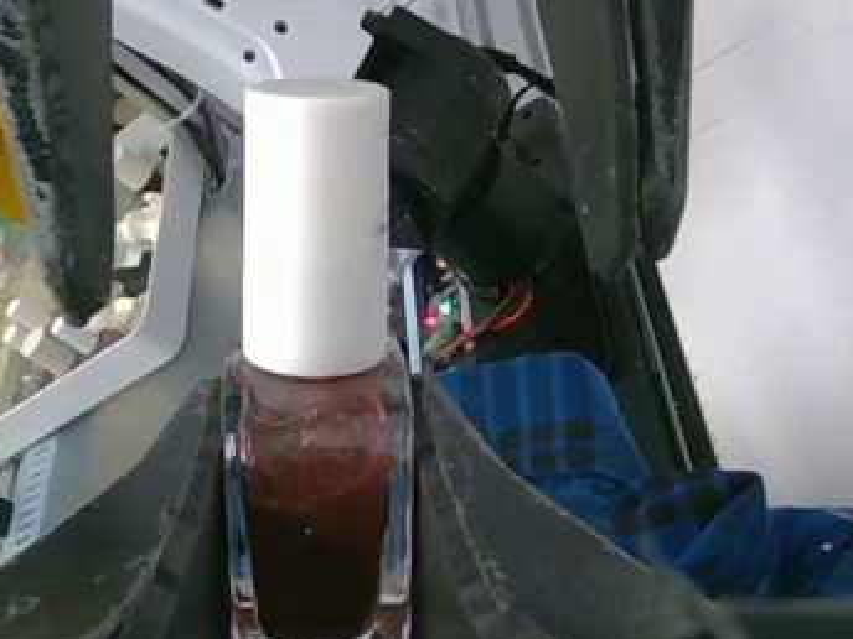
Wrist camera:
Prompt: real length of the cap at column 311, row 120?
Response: Roughly 1.2 inches.

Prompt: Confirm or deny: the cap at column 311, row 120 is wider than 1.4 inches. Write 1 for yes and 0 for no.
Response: 0

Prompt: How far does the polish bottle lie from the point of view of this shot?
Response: Roughly 4.5 inches.

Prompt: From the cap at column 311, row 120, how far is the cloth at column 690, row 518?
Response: Roughly 7.6 inches.

